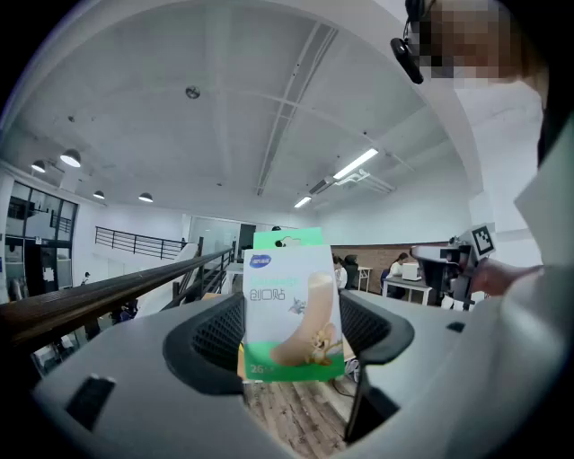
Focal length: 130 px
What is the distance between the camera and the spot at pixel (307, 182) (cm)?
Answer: Roughly 454.4 cm.
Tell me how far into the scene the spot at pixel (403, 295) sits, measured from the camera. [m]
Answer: Depth: 2.094 m.
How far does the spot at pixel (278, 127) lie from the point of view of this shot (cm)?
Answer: It's roughly 233.4 cm from the lens.
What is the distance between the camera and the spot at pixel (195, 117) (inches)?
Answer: 76.0 in or so.
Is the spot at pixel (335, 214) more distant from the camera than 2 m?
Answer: Yes
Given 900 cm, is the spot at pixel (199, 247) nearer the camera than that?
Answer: Yes
